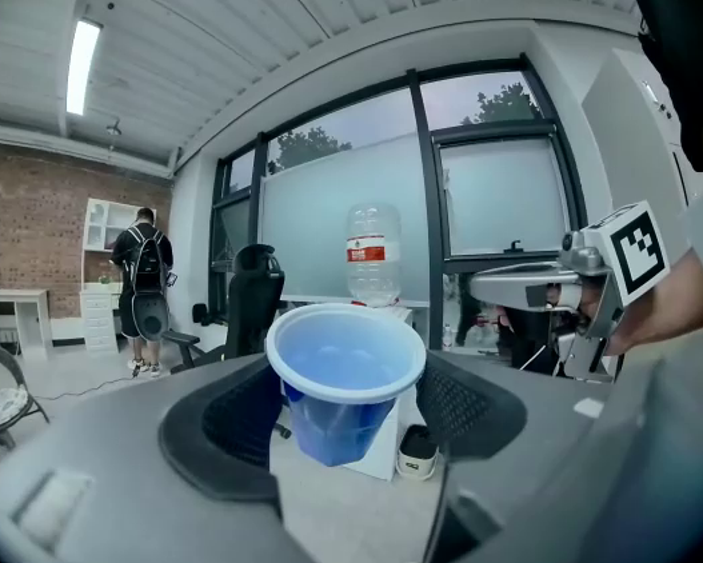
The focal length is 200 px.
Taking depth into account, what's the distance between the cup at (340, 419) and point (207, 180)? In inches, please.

roughly 114.8 inches

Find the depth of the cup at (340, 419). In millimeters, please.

roughly 78 millimeters

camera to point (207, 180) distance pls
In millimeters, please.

roughly 1986 millimeters

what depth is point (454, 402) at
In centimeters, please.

roughly 7.0 centimeters

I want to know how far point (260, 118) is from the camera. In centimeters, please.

roughly 150.2 centimeters

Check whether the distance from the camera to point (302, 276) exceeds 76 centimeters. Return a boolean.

true

